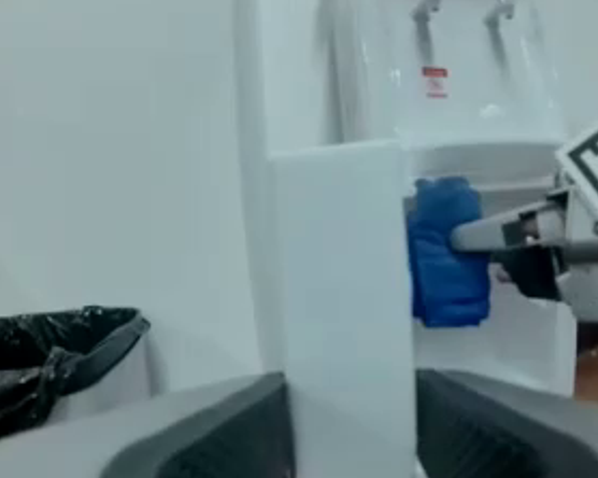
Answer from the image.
the spot at (513, 274) observed depth	0.286 m
the spot at (401, 280) depth from viewpoint	0.086 m
3D dist the spot at (125, 257) to the spot at (390, 233)	0.411 m
z offset the spot at (125, 257) from the spot at (390, 233)	0.322 m
the spot at (467, 82) depth value	0.367 m
depth separation the spot at (323, 278) to the spot at (525, 65)	0.267 m
